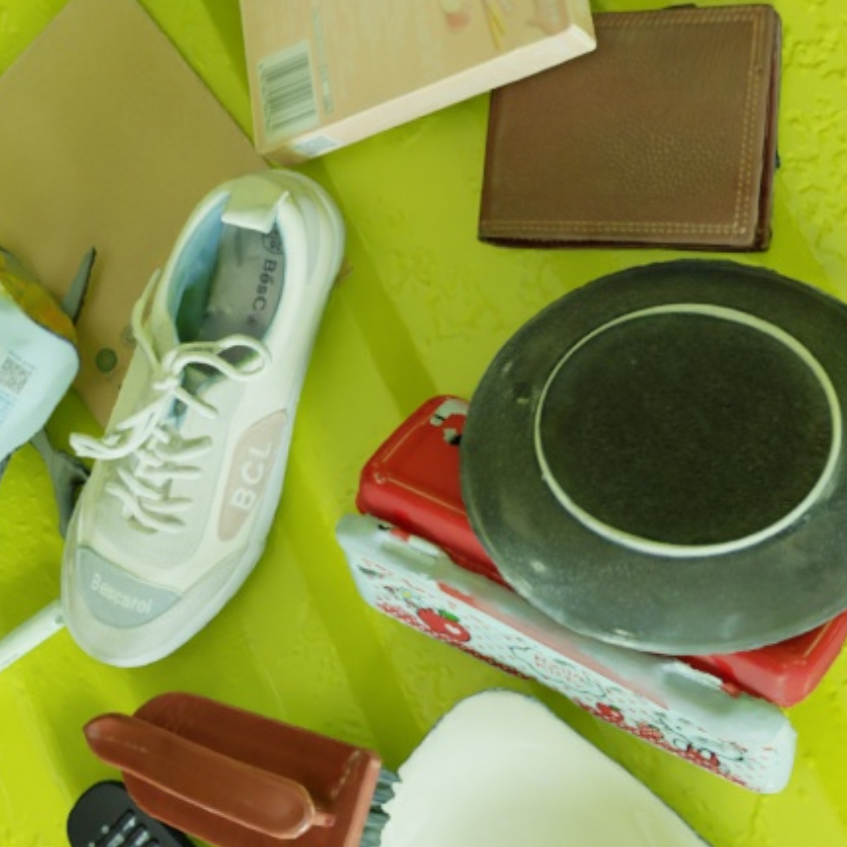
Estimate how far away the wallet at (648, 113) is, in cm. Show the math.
Opposite edges: (486, 126), (777, 126)
Physical size ≈ 12.2 cm
Size in the image = 777 - 486 = 291 px
Focal length ≈ 1810 px
Depth = focal length × physical size / size in the image = 1810 × 12.2 / 291 = 75.9 cm
